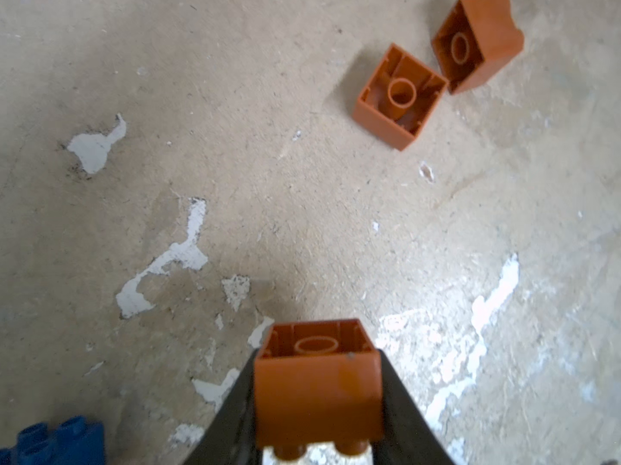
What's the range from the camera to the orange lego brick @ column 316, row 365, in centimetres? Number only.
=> 7.0
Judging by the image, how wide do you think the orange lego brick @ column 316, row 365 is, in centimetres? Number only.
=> 3.1
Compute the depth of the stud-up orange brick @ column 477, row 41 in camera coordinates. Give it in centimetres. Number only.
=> 12.8
